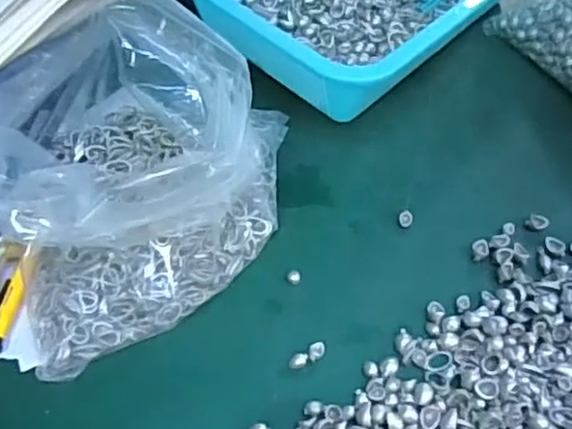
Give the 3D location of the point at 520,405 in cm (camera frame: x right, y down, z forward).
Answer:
(12.0, 9.8, 32.1)

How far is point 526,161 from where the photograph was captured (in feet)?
1.401

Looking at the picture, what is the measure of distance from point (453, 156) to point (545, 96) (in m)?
0.102

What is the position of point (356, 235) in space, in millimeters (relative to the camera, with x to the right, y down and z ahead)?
(43, 13, 389)

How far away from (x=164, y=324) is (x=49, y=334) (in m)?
0.056

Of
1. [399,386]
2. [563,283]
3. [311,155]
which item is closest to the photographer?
[399,386]

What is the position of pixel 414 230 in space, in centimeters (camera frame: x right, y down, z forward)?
(7.9, 1.0, 38.9)

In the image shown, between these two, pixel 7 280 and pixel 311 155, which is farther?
pixel 311 155

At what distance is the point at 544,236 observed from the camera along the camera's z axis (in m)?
0.385

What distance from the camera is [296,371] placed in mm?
340

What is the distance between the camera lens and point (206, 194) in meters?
0.328

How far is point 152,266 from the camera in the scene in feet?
1.153

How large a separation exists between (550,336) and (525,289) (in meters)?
0.030

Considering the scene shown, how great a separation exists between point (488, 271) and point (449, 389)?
3.17 inches

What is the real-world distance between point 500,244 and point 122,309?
21.8 cm

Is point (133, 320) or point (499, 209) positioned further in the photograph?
point (499, 209)

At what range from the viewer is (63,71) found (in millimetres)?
377

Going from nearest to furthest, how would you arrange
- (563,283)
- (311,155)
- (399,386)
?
(399,386), (563,283), (311,155)

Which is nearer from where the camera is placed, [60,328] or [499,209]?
[60,328]

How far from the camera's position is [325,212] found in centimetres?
39.7

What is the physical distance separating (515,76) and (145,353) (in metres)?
0.329

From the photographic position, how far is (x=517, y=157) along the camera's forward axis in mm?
429

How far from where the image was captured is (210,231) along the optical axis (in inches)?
14.21
